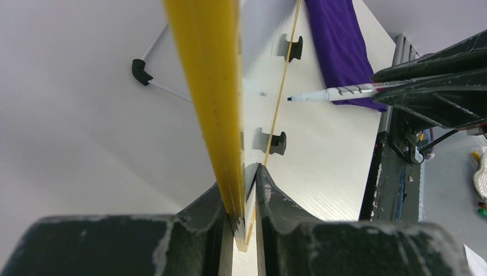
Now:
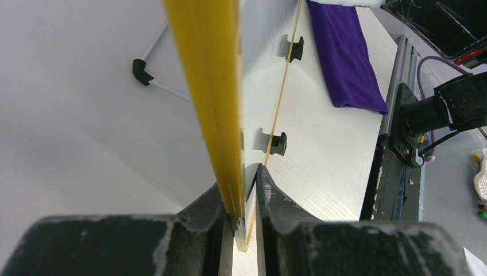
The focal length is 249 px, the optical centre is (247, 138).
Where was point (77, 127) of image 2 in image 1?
[79, 123]
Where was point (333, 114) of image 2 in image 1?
[332, 112]
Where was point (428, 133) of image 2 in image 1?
[427, 131]
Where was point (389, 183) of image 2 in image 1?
[389, 180]
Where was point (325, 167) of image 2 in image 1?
[325, 163]
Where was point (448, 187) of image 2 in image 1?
[448, 184]
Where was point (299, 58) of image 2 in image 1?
[298, 57]
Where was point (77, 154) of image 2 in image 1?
[78, 150]
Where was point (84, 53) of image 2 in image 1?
[85, 51]
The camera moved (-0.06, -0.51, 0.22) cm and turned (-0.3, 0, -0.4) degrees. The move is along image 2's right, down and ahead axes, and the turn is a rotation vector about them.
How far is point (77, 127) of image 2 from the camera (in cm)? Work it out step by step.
Match in image 1: (79, 123)
Lens distortion: small
With the camera's turn undone = (79, 123) rotated by (0.3, 0, 0.4) degrees = (79, 121)
Shift in y = 121 - 127 = -6 px, too small to triangulate
Depth by eye ≈ 19.3 cm
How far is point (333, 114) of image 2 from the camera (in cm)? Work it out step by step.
Match in image 1: (332, 112)
Lens distortion: small
With the camera's turn undone = (332, 112) rotated by (0.3, 0, 0.4) degrees = (332, 111)
Shift in y = 111 - 114 = -3 px, too small to triangulate
Depth by eye ≈ 37.8 cm
